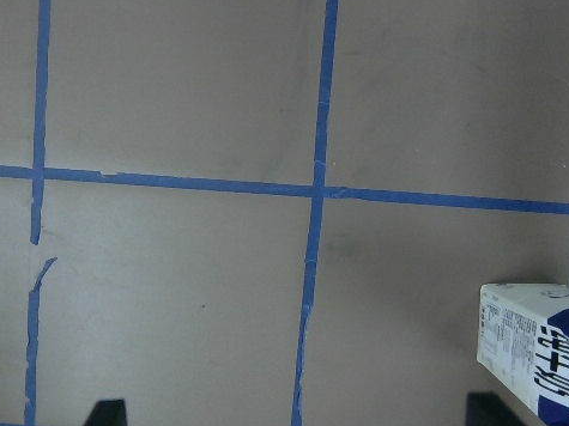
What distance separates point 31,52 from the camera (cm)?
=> 46.4cm
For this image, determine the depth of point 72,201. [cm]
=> 48.1cm
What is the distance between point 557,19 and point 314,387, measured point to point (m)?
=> 0.382m
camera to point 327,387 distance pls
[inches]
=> 20.2in
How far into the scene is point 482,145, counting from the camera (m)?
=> 0.492m
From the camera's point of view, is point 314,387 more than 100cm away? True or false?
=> False
